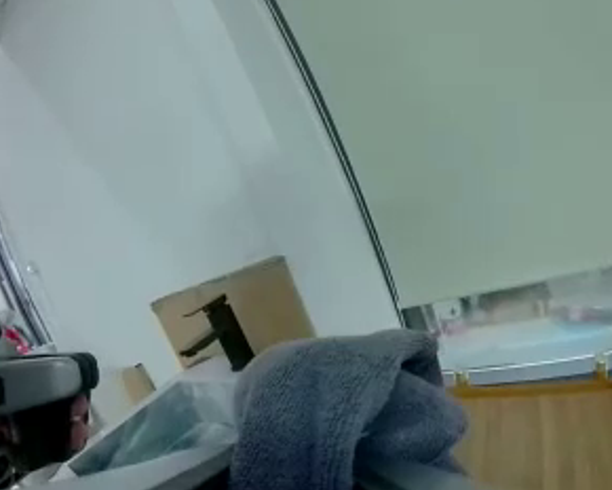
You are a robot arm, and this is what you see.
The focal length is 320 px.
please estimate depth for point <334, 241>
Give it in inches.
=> About 26.1in
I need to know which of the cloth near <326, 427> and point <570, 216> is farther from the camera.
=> Point <570, 216>
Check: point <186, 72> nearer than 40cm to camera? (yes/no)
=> No
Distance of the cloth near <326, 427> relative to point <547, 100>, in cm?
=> About 72.2cm
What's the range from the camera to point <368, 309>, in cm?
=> About 69.2cm
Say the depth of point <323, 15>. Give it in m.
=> About 0.683m
